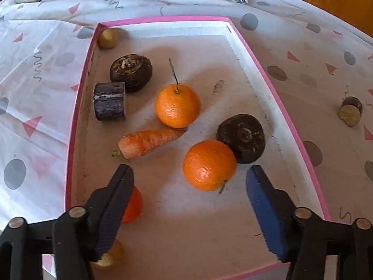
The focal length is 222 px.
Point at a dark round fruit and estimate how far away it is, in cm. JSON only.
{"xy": [241, 138], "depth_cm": 17.9}
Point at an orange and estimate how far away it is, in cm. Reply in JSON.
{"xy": [210, 165], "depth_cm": 15.1}
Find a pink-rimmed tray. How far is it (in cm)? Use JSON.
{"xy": [281, 107], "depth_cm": 20.0}
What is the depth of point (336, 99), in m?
0.272
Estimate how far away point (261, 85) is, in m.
0.232
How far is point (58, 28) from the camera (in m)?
0.304
